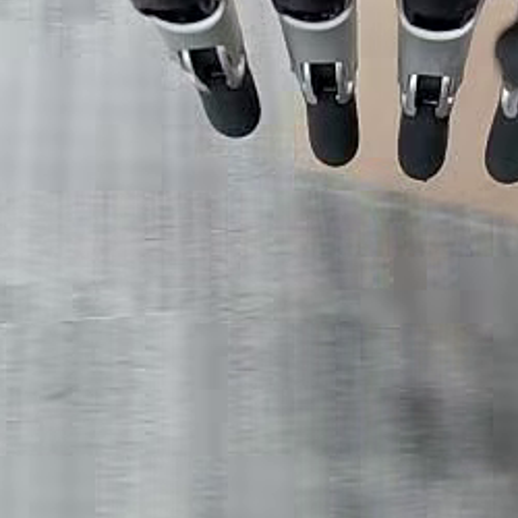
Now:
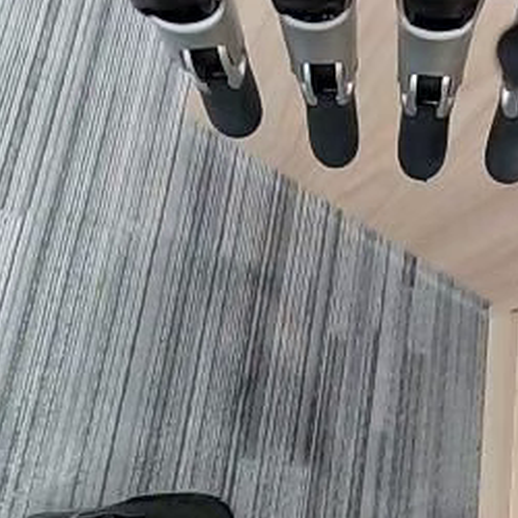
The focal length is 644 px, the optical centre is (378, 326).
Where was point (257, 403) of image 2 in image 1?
[437, 423]
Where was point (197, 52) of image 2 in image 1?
on the gripper
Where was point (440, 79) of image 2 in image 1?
on the gripper
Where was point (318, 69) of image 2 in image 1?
on the gripper
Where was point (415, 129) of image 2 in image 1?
on the gripper
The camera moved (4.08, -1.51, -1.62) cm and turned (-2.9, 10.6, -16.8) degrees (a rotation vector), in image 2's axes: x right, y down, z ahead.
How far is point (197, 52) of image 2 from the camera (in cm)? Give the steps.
In image 1: it moves with the camera, so can't triangulate
Depth by eye ≈ 14.1 cm
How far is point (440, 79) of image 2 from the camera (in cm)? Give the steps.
In image 1: it moves with the camera, so can't triangulate
Depth by eye ≈ 15.3 cm
